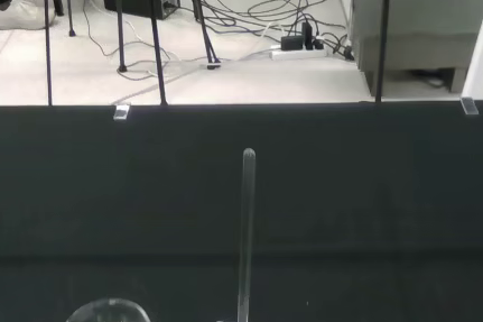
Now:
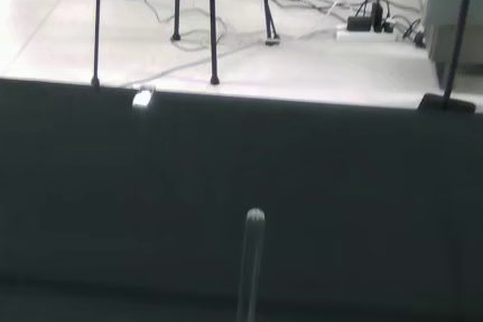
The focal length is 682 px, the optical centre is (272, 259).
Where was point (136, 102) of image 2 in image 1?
[116, 115]
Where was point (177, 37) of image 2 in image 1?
[123, 69]
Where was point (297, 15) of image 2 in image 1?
[233, 39]
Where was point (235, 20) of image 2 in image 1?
[176, 49]
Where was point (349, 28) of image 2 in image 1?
[283, 48]
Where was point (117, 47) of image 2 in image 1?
[67, 82]
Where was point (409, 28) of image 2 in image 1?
[338, 43]
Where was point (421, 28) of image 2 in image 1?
[349, 42]
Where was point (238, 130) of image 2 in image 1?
[206, 132]
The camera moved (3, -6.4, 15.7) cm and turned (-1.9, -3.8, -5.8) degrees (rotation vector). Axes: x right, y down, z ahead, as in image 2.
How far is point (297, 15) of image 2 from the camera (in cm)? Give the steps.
Same point in image 1: (233, 39)
Lens distortion: small
Without the rotation = (233, 39) rotated by (1.9, 3.8, 5.8) degrees = (302, 13)
Parallax in x = 302 − 297 = 5 px, too small to triangulate
Estimated depth ≈ 274.8 cm
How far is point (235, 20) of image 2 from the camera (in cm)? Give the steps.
Same point in image 1: (176, 49)
Lens distortion: small
Without the rotation = (176, 49) rotated by (1.9, 3.8, 5.8) degrees = (244, 19)
Parallax in x = 244 − 235 = 9 px, too small to triangulate
Estimated depth ≈ 268.9 cm
